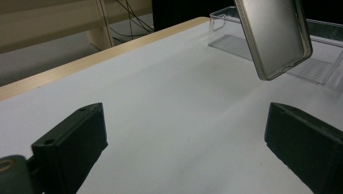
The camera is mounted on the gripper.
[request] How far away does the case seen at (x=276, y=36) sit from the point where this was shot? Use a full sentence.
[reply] In this image, the depth of the case seen at (x=276, y=36) is roughly 0.211 metres.
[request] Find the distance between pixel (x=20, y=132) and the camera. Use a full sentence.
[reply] Seen from the camera, pixel (x=20, y=132) lies at a depth of 0.245 metres.
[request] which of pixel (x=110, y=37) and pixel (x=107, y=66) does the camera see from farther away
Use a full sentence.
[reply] Comparing pixel (x=107, y=66) and pixel (x=110, y=37), the more distant object is pixel (x=110, y=37).
